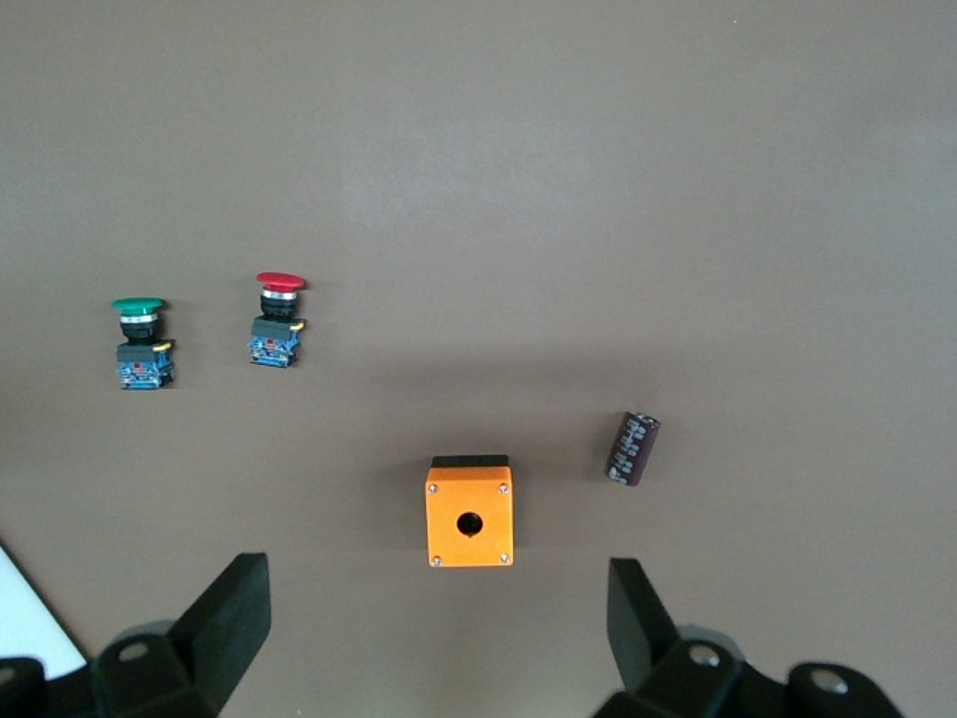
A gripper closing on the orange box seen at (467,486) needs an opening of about 2.8 inches.
